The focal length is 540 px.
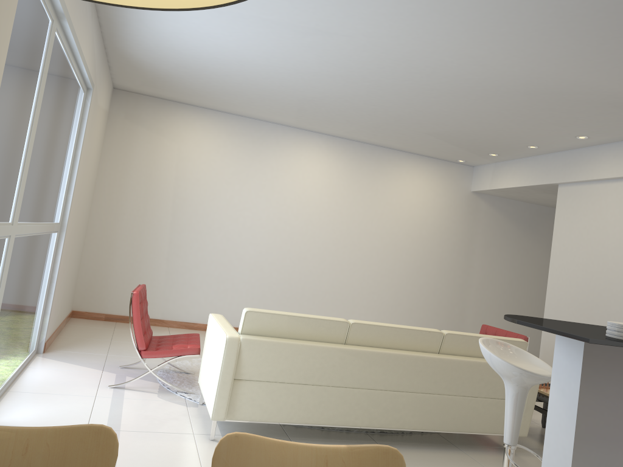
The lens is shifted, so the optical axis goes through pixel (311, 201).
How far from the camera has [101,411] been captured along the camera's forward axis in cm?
392

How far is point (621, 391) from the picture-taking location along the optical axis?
2697 millimetres

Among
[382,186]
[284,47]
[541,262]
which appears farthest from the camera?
[541,262]

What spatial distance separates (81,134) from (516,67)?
4162 mm

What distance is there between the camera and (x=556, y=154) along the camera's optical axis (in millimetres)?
7359

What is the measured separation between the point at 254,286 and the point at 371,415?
13.9 ft

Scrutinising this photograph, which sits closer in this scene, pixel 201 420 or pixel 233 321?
pixel 201 420

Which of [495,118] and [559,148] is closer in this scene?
[495,118]

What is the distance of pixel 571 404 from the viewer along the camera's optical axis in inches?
104

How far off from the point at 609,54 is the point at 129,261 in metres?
6.18

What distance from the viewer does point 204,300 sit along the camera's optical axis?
7.77 meters

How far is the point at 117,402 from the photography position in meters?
4.15

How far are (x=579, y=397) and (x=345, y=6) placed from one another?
2.95m

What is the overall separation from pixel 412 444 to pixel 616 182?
13.8 ft

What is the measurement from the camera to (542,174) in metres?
7.55

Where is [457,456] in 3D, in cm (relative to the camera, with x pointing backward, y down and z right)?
(-410, 194, 111)

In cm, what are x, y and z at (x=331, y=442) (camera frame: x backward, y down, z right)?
(-400, 179, 15)

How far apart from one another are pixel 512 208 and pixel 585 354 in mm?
7115

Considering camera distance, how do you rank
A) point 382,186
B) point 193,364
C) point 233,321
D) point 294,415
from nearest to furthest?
point 294,415, point 193,364, point 233,321, point 382,186

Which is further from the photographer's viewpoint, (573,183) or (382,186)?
(382,186)

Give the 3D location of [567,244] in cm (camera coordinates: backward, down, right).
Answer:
(-701, 56, 333)

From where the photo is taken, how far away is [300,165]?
8.27 meters

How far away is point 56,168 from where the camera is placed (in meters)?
4.59
